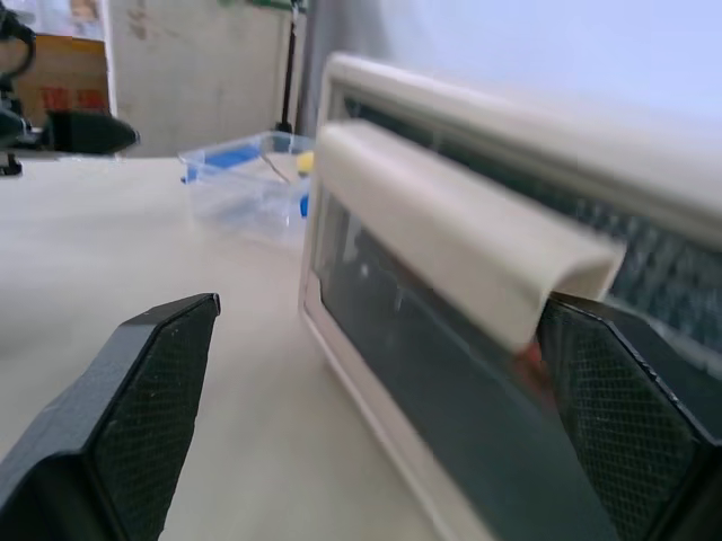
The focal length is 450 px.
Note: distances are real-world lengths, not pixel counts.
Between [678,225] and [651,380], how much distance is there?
0.064m

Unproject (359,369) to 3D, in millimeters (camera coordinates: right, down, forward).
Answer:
(2, 56, 251)

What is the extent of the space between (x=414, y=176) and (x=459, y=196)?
0.067 ft

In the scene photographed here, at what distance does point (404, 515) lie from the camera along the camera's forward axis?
22.1cm

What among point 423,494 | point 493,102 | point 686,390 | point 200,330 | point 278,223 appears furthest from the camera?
point 278,223

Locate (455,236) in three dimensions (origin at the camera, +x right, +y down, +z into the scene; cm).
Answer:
(2.6, -0.9, 11.6)

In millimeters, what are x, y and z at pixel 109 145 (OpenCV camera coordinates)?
(-160, -81, 288)

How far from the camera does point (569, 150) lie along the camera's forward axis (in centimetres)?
12.3

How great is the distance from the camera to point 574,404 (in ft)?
0.265

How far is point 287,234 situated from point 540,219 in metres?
0.419

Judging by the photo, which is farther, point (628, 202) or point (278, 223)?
point (278, 223)

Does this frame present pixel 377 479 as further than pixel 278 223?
No

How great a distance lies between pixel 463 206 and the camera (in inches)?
4.78

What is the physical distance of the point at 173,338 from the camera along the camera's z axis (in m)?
0.077

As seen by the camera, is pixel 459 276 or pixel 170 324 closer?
pixel 170 324

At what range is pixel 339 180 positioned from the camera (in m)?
0.181

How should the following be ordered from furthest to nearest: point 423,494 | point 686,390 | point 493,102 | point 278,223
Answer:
1. point 278,223
2. point 423,494
3. point 493,102
4. point 686,390

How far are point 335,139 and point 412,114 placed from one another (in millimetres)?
34

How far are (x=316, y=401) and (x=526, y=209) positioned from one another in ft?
0.694

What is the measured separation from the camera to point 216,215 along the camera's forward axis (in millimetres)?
526

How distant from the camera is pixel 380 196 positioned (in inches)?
6.04

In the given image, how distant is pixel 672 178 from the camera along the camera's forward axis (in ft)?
0.335
